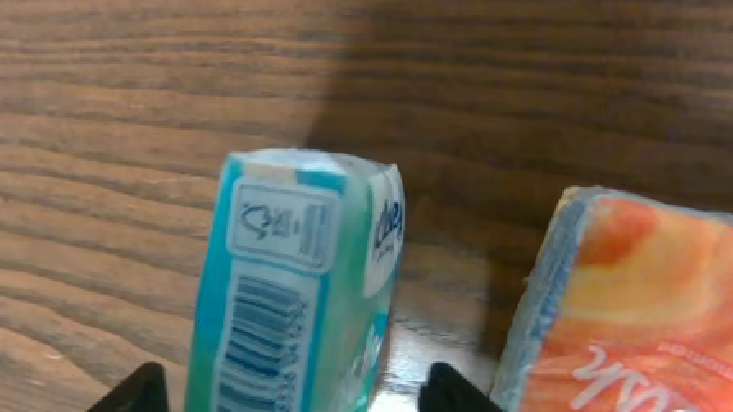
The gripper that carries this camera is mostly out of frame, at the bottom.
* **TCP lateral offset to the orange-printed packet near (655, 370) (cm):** 6 right
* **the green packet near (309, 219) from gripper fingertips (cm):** 4
